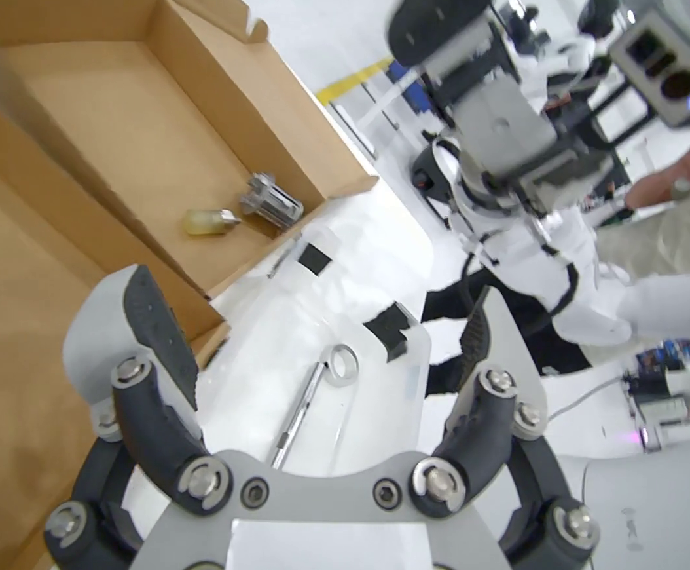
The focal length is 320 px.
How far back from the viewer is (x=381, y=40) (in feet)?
11.158

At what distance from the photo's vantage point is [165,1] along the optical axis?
323 millimetres

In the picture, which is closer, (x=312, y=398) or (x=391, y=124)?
(x=312, y=398)

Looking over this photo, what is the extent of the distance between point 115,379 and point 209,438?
219 millimetres

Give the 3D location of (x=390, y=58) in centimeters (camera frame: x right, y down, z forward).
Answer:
(50.6, -248.4, 334.6)

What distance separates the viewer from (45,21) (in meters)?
0.246

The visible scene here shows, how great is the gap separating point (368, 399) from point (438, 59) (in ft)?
1.170

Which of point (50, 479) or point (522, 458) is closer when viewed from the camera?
point (522, 458)

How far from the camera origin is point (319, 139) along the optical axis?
531 mm

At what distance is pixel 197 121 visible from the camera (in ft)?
1.213

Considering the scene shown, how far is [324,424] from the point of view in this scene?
1.119 ft

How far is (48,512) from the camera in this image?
16.5 centimetres

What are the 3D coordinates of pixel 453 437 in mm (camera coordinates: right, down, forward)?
(25, 35, 74)

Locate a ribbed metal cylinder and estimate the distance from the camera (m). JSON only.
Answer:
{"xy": [270, 200], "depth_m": 0.350}

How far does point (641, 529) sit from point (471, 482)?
1.499ft

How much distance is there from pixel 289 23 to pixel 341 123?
865mm

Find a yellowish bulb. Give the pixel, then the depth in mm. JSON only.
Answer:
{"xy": [209, 223], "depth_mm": 306}

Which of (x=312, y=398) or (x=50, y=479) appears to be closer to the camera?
(x=50, y=479)

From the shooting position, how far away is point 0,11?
0.674ft
